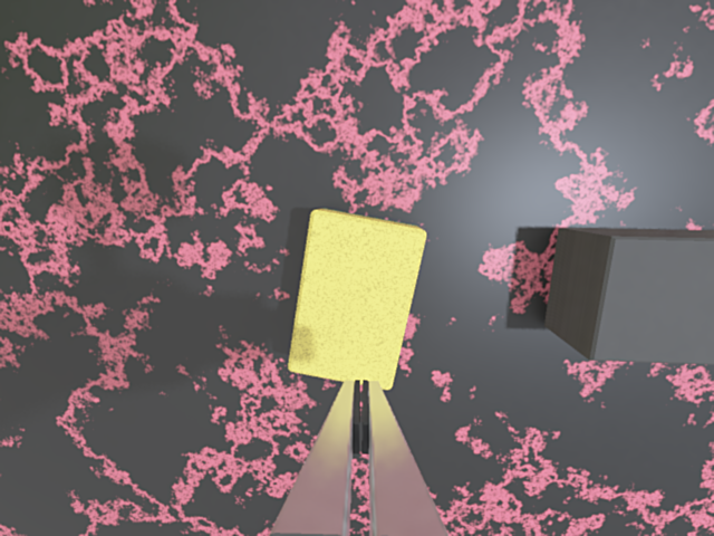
Query: need distance the surface at [526, 42] to the sponge seen at [355, 296]
Use cm.
Result: 15.7 cm
Query: Checking: how far is the surface at [532, 181] from the surface at [275, 99]? Use cm.
Result: 14.9 cm
Query: I'd like the distance from the camera to the surface at [83, 403]. Use cm.
Result: 22.9 cm
Query: Which is closer to the camera if you compare the surface at [694, 469] and the surface at [591, 209]?
Result: the surface at [591, 209]
Query: How far from the camera would you say the surface at [532, 181] is? Use cm.
Result: 18.4 cm
Query: What's the spatial distance between the surface at [532, 206] and the surface at [591, 209]? Use cm.
Result: 3.3 cm
Query: please estimate depth for the sponge seen at [355, 296]
Use cm.
Result: 17.3 cm
